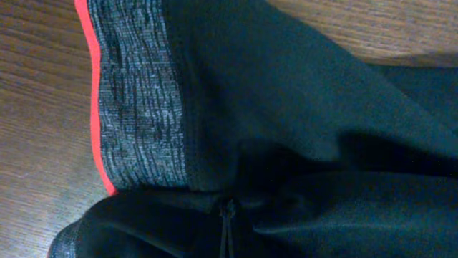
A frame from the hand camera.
In order to align with the dark garment at column 279, row 144, should the arm translate left or right?
Answer: Right.
remaining gripper advance to the dark garment at column 279, row 144? Use cm.
Answer: 2.5 centimetres.
